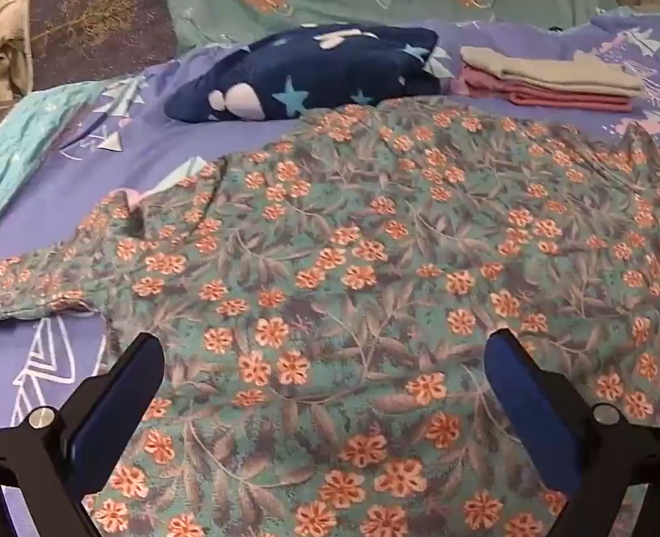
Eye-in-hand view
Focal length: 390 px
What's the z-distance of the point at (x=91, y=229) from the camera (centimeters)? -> The point at (x=91, y=229) lies at roughly 30.1 centimeters from the camera.
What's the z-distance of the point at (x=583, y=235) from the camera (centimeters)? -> The point at (x=583, y=235) lies at roughly 24.5 centimeters from the camera.
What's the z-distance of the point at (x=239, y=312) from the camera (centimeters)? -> The point at (x=239, y=312) lies at roughly 22.6 centimeters from the camera.
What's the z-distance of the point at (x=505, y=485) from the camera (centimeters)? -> The point at (x=505, y=485) lies at roughly 14.5 centimeters from the camera.
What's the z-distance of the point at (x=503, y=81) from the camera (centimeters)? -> The point at (x=503, y=81) lies at roughly 39.4 centimeters from the camera.
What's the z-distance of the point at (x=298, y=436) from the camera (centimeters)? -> The point at (x=298, y=436) lies at roughly 16.3 centimeters from the camera.
